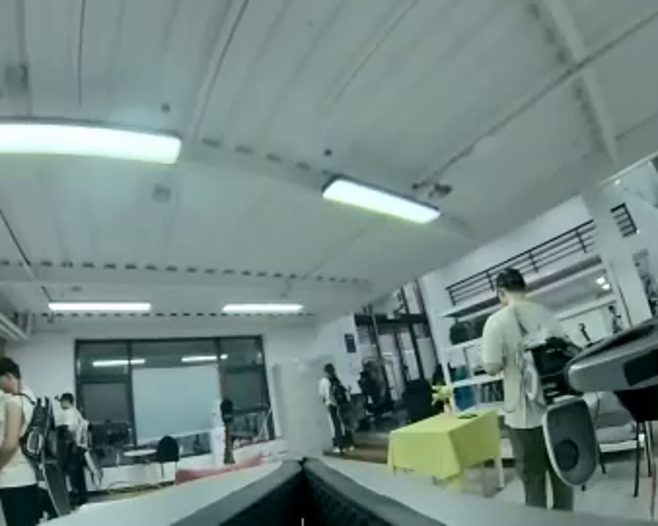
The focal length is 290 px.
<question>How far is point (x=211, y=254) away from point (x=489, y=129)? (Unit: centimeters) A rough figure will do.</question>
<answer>about 292 cm</answer>
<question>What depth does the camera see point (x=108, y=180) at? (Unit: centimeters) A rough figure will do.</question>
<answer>about 182 cm</answer>
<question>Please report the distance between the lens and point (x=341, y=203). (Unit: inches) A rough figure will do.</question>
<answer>about 110 in</answer>
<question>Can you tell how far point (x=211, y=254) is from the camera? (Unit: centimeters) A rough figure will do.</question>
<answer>about 314 cm</answer>
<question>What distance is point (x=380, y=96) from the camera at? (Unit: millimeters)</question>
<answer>about 1838 mm</answer>
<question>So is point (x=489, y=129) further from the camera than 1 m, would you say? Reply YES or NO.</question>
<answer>YES</answer>
